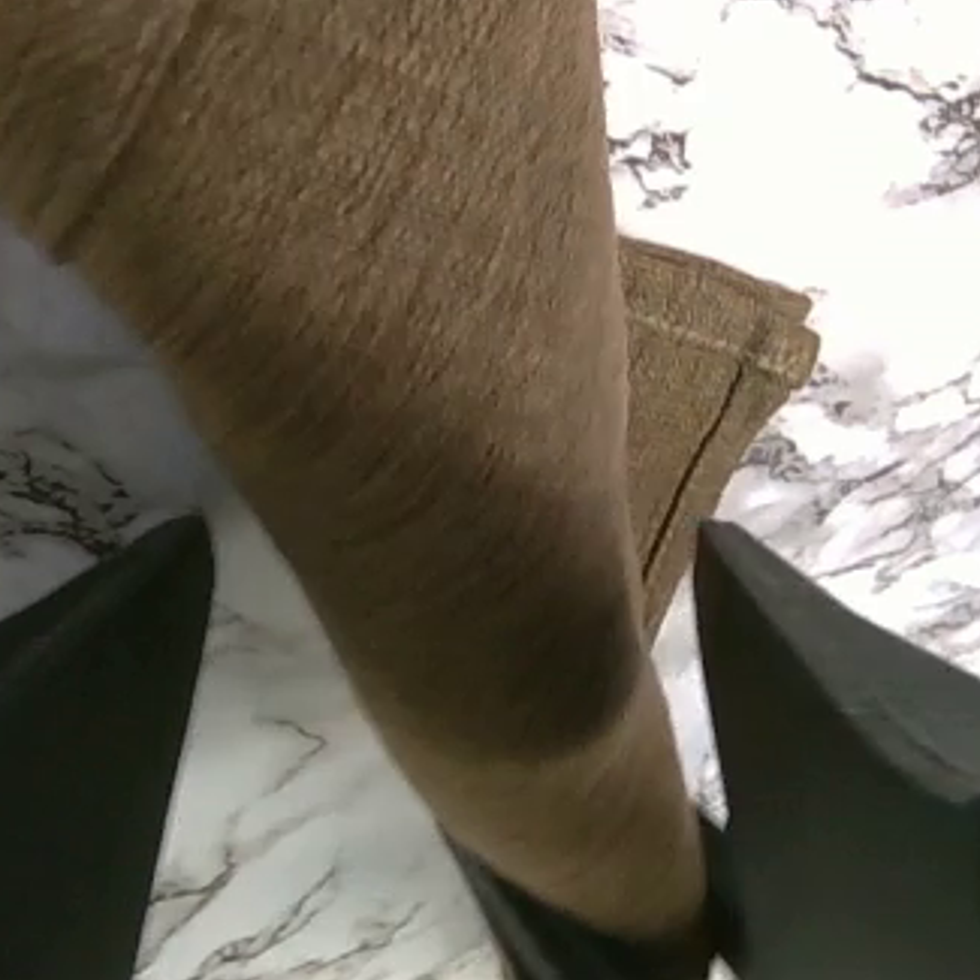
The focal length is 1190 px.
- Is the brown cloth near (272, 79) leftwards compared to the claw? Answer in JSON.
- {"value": true}
